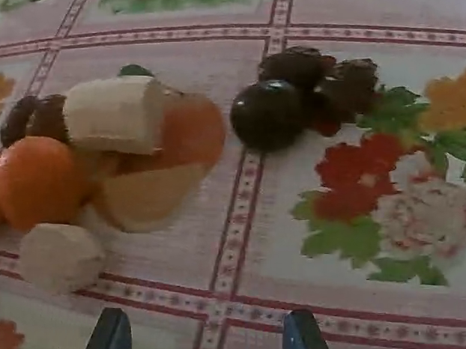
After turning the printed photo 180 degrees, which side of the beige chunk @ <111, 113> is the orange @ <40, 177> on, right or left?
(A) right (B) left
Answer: (A) right
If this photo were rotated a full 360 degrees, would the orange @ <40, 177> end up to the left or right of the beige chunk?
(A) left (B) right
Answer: (A) left
